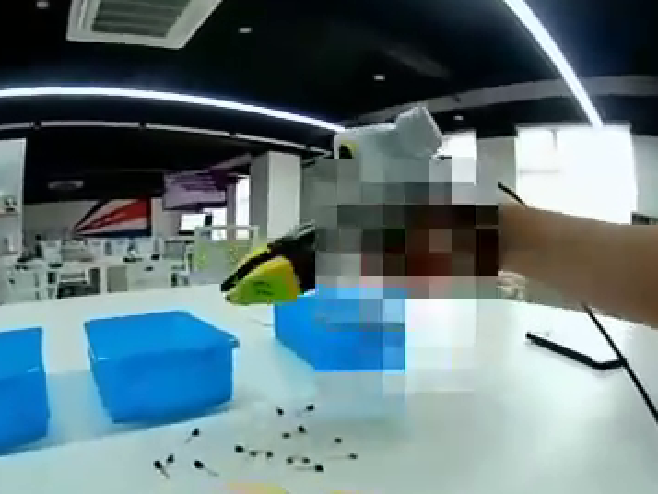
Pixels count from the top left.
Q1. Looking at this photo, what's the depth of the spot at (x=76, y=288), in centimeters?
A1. 339.6cm

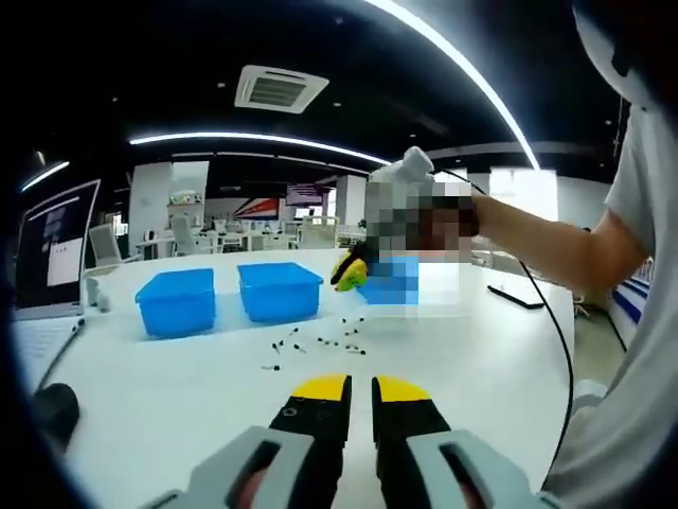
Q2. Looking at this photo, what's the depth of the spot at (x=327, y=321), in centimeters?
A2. 31.8cm

